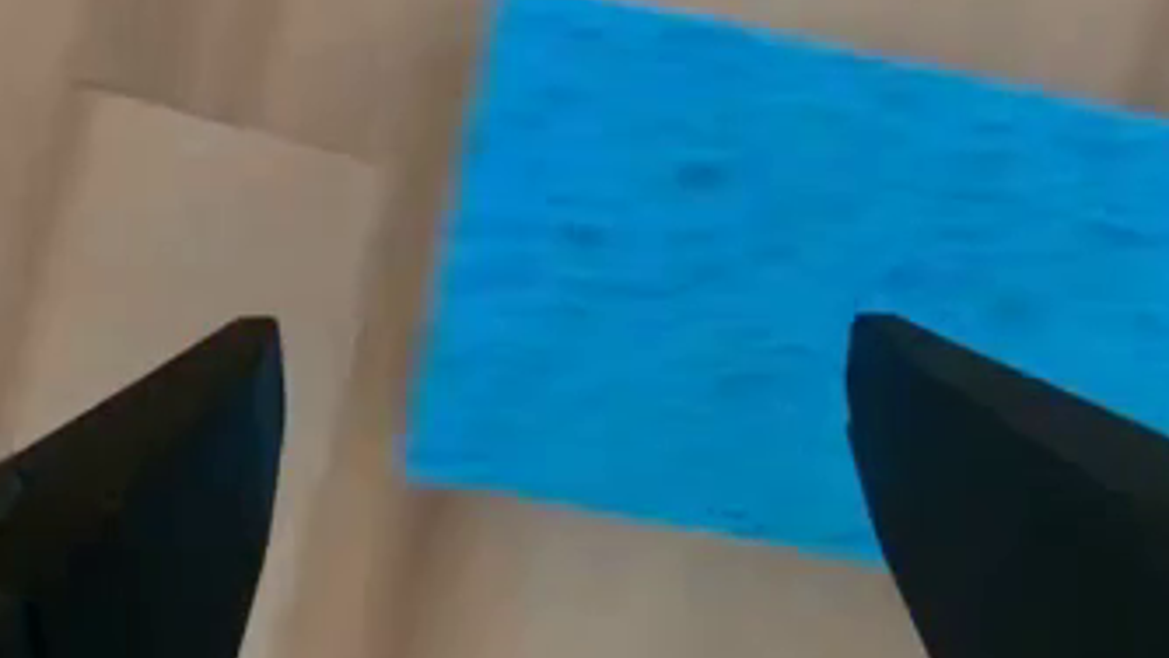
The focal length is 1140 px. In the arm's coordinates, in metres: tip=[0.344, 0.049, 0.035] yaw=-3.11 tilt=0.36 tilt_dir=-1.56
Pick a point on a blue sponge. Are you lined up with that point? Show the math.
Blue sponge: pixel (736, 183)
Where the gripper would land: (552, 335)
Offset right in the picture ≈ 0.023 m
Offset up in the picture ≈ 0.018 m
Picture right, in the arm's axes = (cos(yaw), sin(yaw)) = (cos(-3.11), sin(-3.11)) = (-1.000, -0.032)
Picture up, in the arm's axes = (-sin(yaw), cos(yaw)) = (0.032, -1.000)
Move = offset right · picture right + offset up · picture up = 0.023 · (-1.000, -0.032) + 0.018 · (0.032, -1.000) = (-0.022, -0.019) m
Target = tip + move = (0.344, 0.049) + (-0.022, -0.019) = (0.322, 0.030) m
Length of the move = √((-0.022)² + (-0.019)²) = 0.029 m
Lined up (within 0.02 m)? 0.029 ≥ 0.02, so no
